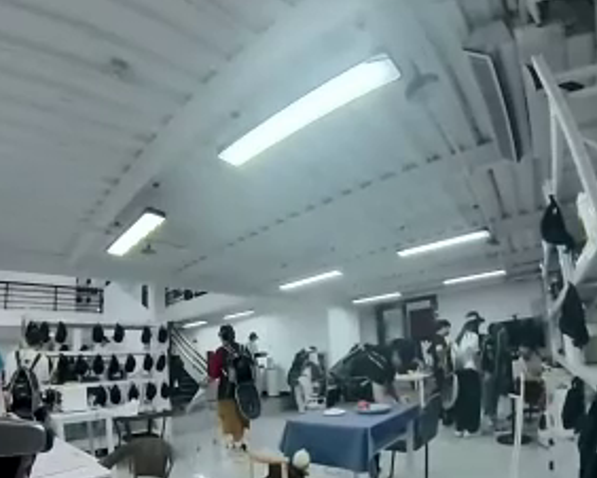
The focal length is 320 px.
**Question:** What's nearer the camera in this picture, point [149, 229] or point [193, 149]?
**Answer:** Point [193, 149].

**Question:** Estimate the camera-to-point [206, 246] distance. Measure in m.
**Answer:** 4.52 meters.

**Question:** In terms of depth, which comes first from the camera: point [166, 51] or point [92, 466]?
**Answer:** Point [92, 466].

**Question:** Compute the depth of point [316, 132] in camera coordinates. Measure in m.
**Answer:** 2.63 meters.

